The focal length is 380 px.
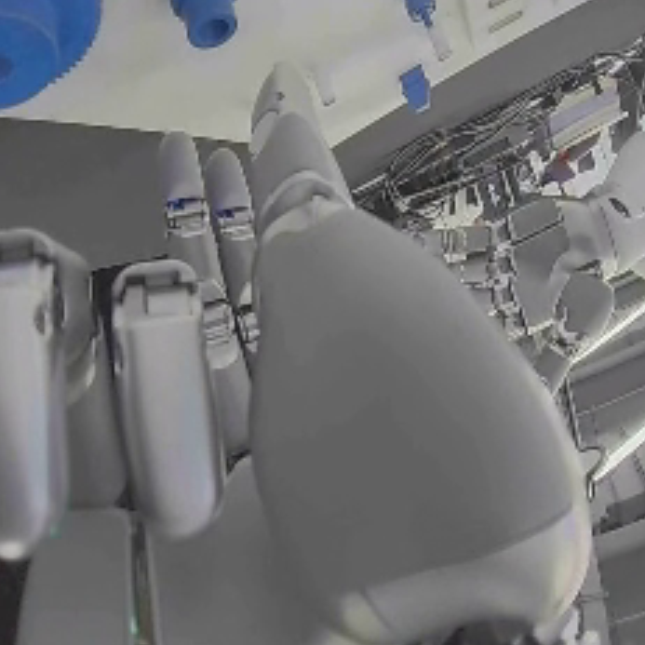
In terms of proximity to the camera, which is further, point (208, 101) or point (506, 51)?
point (506, 51)

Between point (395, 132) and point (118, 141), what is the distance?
0.326 meters

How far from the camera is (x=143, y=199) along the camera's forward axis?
0.269 metres

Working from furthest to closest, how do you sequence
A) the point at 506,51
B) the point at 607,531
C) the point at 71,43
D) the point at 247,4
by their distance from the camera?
the point at 607,531, the point at 506,51, the point at 247,4, the point at 71,43

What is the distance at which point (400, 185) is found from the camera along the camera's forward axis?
705 mm

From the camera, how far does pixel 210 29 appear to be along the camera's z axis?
100mm

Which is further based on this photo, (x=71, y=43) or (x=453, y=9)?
(x=453, y=9)

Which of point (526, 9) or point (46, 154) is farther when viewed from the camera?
point (526, 9)

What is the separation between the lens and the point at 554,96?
1.683 ft

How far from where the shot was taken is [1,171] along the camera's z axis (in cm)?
14.4

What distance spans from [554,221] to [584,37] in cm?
21.6

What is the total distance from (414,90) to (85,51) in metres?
0.216

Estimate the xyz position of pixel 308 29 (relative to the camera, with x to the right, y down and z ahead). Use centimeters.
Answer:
(-0.7, -10.7, 15.0)

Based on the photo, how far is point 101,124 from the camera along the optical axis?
15.1 cm

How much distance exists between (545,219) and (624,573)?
11.466 ft

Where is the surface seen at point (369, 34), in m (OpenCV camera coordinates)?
(0.025, -0.123, 0.174)

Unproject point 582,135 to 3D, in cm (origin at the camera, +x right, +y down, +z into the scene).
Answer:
(63.3, -33.7, 72.4)

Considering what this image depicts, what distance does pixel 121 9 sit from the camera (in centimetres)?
9.4

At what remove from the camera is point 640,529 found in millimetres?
2476

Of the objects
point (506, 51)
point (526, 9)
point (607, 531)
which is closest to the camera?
point (526, 9)

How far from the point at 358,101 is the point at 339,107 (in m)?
0.017

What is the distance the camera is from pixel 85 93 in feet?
0.407

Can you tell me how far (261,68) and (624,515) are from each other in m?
4.218
